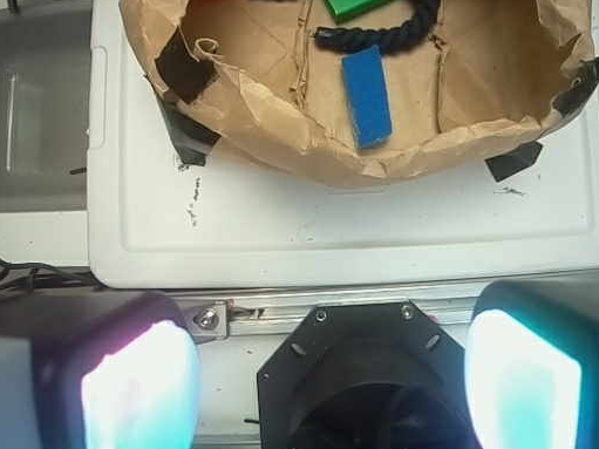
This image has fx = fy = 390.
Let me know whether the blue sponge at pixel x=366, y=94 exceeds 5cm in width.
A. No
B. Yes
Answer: A. No
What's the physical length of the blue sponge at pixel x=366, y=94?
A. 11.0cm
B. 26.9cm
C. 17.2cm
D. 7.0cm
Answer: D. 7.0cm
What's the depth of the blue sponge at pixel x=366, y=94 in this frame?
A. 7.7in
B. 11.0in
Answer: B. 11.0in
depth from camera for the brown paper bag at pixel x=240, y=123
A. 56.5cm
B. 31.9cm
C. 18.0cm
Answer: C. 18.0cm
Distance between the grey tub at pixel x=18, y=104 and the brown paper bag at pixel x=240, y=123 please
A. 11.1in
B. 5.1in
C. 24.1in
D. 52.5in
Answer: A. 11.1in
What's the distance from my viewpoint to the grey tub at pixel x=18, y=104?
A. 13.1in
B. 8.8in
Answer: A. 13.1in
